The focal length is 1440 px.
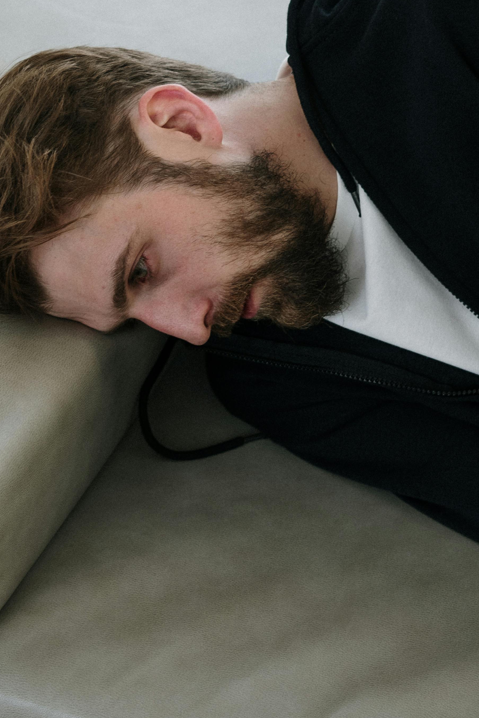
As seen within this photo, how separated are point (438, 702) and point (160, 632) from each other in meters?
0.22

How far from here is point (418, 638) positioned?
118 centimetres

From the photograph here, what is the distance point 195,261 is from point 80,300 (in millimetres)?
109

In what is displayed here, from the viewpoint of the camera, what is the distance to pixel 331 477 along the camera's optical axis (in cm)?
133

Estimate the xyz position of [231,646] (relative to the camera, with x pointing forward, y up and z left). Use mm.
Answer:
(1159, -227, 7)

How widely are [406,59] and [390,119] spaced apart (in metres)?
0.05

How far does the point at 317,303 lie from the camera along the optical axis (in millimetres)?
1294

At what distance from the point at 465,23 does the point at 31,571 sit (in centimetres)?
59

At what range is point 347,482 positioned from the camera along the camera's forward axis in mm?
1328

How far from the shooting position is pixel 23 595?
120 cm

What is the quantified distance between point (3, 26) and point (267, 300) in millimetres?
463

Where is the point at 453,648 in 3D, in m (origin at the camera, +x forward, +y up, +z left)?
(1.17, -0.23, -0.17)

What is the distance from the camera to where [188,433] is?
4.51ft

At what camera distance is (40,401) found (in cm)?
116

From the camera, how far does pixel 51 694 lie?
112cm

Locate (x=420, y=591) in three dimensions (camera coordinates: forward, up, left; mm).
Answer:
(1221, -193, -150)

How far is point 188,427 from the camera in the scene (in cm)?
138
